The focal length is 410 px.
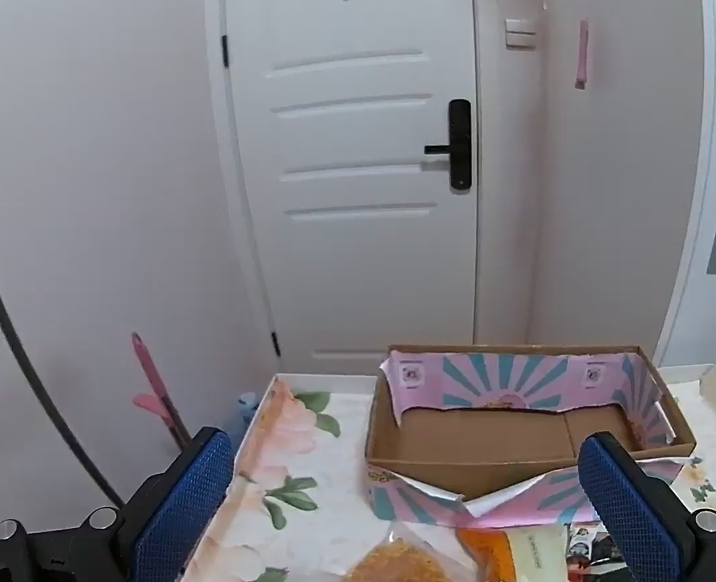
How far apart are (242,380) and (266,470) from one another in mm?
1013

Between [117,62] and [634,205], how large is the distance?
43.00 inches

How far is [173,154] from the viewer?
100.0 cm

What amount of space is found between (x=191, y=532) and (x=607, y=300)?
30.04 inches

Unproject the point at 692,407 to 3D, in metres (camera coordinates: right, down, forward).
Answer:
(0.457, 0.157, 0.409)

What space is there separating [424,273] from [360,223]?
26.2 cm

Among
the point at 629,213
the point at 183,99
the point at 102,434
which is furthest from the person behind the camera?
the point at 183,99

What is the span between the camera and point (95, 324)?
747mm

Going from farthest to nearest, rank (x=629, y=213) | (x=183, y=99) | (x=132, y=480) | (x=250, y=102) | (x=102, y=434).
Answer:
(x=250, y=102), (x=183, y=99), (x=132, y=480), (x=102, y=434), (x=629, y=213)

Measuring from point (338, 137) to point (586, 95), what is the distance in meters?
0.717

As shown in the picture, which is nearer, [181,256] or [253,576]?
[253,576]

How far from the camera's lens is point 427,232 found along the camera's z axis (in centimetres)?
125.7

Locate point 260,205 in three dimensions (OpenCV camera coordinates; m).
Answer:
(-0.321, -0.279, 1.302)

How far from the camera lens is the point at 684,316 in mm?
433

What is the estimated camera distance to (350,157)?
1.188 meters

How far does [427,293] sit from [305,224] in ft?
1.523

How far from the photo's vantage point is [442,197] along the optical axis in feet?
3.928

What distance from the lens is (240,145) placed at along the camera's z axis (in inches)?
47.80

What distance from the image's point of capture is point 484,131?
1.080m

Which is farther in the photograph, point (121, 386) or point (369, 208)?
point (369, 208)

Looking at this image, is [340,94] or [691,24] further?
[340,94]

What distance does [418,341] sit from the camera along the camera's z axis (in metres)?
1.455

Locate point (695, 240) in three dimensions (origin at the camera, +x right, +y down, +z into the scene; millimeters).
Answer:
(420, -72, 384)
